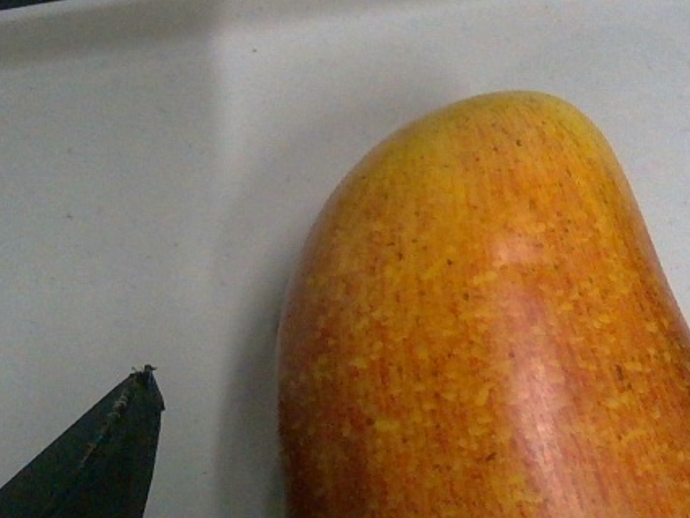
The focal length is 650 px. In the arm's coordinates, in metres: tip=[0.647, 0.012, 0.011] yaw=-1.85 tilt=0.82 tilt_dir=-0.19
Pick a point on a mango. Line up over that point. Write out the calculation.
Mango: pixel (512, 385)
Where the gripper would land: (423, 397)
Gap right in the image: about 0.010 m
Gap up in the image: about -0.001 m
Image right, in the arm's axes = (cos(yaw), sin(yaw)) = (cos(-1.85), sin(-1.85)) = (-0.276, -0.961)
Image up, in the arm's axes = (-sin(yaw), cos(yaw)) = (0.961, -0.276)
Move = gap right * image right + gap up * image up = 0.010 * (-0.276, -0.961) + (-0.001) * (0.961, -0.276) = (-0.004, -0.009) m
Goal = tip + move = (0.647, 0.012) + (-0.004, -0.009) = (0.643, 0.003) m
Length of the move = sqrt((-0.004)^2 + (-0.009)^2) = 0.010 m
Lined up before moving (within 0.02 m)? 0.010 < 0.02, so yes
